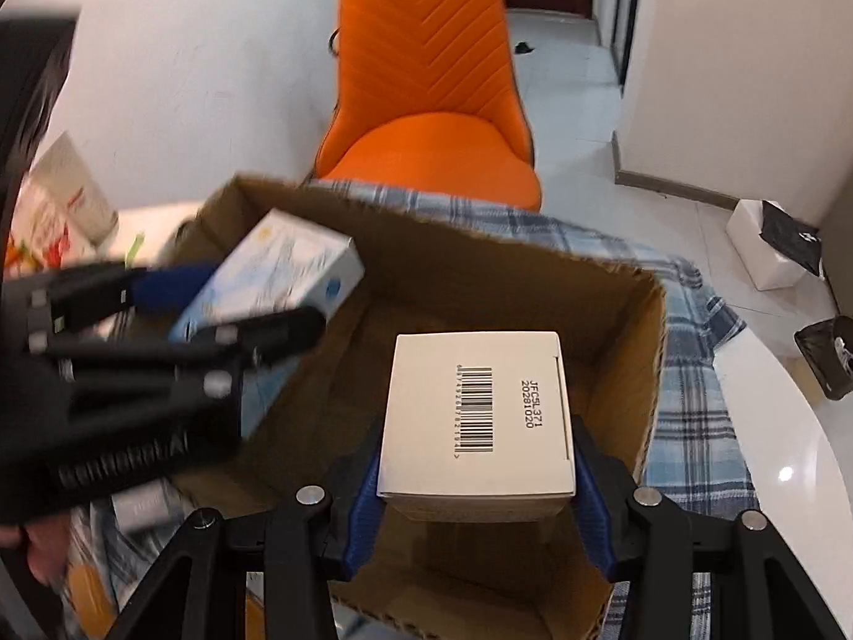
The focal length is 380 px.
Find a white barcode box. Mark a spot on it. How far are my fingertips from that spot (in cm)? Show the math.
Where the fingertips would meet: pixel (477, 429), depth ≈ 12.9 cm
White barcode box: pixel (477, 435), depth ≈ 9.2 cm
Ahead = object depth - fingertip depth = 9.2 - 12.9 = -3.7 cm
Right of the fingertips ≈ 0.0 cm
Down from the fingertips ≈ -0.9 cm
Total distance = √(ahead² + right² + down²) = √((-3.7)² + 0.0² + (-0.9)²) = 3.8 cm
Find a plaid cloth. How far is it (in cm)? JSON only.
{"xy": [697, 466], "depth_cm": 17.3}
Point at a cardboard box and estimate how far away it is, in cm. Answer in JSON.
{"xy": [514, 594], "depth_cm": 14.2}
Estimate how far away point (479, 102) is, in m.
0.783
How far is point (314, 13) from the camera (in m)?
1.052
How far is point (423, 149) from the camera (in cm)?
74.1
